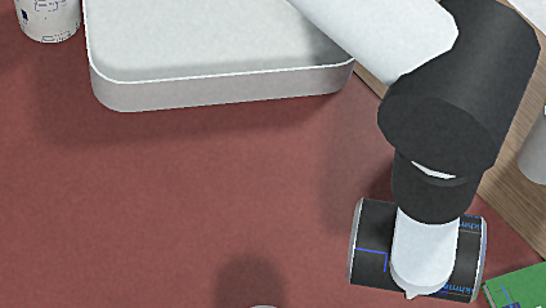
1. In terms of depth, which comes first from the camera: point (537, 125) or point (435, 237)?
Point (435, 237)
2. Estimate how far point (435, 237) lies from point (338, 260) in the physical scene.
30.8 centimeters
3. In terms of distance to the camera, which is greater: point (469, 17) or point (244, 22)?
Point (244, 22)
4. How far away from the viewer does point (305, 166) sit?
90.5 centimeters
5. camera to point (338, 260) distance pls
86.2 centimeters
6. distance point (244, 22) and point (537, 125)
34.7 centimeters
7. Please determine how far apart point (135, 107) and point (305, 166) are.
19.0 centimeters
